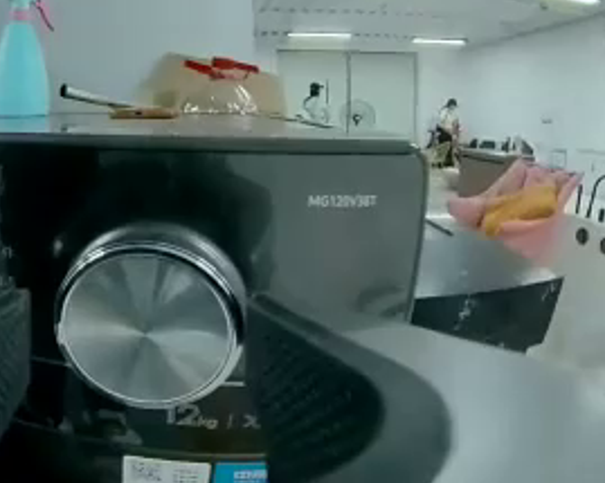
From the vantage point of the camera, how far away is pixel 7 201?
0.317 ft

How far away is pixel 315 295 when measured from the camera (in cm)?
13.2

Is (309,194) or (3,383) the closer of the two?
(3,383)

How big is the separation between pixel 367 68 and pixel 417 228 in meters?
5.91

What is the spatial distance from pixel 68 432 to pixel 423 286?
27.47 inches

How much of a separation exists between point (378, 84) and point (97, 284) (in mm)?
6074

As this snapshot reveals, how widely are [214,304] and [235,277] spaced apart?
0.01 m

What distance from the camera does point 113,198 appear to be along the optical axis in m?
0.10

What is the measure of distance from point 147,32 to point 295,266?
1.65 m

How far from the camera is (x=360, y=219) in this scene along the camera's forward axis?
0.13m

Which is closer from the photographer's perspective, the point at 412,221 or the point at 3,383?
the point at 3,383

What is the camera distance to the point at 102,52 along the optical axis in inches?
47.72

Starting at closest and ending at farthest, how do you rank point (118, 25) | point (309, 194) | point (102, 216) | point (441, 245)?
point (102, 216) < point (309, 194) < point (441, 245) < point (118, 25)

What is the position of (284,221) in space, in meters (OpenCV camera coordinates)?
(-0.006, -0.007, 0.122)

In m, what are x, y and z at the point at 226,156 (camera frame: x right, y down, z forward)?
(-0.025, -0.029, 0.113)

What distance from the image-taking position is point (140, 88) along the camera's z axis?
1365 mm

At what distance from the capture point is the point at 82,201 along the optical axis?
103 mm

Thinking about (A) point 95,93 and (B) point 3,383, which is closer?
(B) point 3,383

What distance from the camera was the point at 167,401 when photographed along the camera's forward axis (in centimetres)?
10.7

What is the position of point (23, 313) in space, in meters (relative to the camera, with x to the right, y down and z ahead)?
(-0.070, 0.025, 0.073)

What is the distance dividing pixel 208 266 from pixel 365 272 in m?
0.06

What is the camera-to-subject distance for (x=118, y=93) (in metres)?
1.32

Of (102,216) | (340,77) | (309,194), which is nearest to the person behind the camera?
(102,216)
